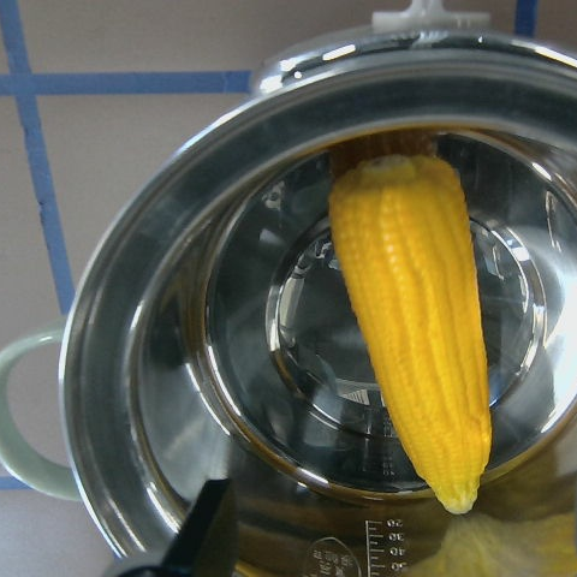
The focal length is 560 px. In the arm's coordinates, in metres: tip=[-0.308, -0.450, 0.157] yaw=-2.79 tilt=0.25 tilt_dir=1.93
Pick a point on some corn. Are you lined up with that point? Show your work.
Corn: at (398, 207)
Where the gripper would land: (387, 368)
Offset right in the image ~ 0.004 m
Offset up in the image ~ 0.068 m
Image right, in the arm's axes = (cos(yaw), sin(yaw)) = (cos(-2.79), sin(-2.79)) = (-0.939, -0.344)
Image up, in the arm's axes = (-sin(yaw), cos(yaw)) = (0.344, -0.939)
Move = offset right * image right + offset up * image up = 0.004 * (-0.939, -0.344) + 0.068 * (0.344, -0.939) = (0.020, -0.065) m
Goal = tip + move = (-0.308, -0.450) + (0.020, -0.065) = (-0.288, -0.515) m
Length of the move = sqrt(0.020**2 + (-0.065)**2) = 0.068 m
Lined up (within 0.02 m)? 0.068 >= 0.02, so no
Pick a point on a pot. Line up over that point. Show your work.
Pot: at (214, 360)
Where the gripper would land: (387, 368)
Offset right in the image ~ -0.077 m
Offset up in the image ~ -0.006 m
Image right, in the arm's axes = (cos(yaw), sin(yaw)) = (cos(-2.79), sin(-2.79)) = (-0.939, -0.344)
Image up, in the arm's axes = (-sin(yaw), cos(yaw)) = (0.344, -0.939)
Move = offset right * image right + offset up * image up = -0.077 * (-0.939, -0.344) + (-0.006) * (0.344, -0.939) = (0.070, 0.032) m
Goal = tip + move = (-0.308, -0.450) + (0.070, 0.032) = (-0.238, -0.418) m
Length of the move = sqrt(0.070**2 + 0.032**2) = 0.077 m
Lined up before the move (within 0.02 m)? 0.077 >= 0.02, so no
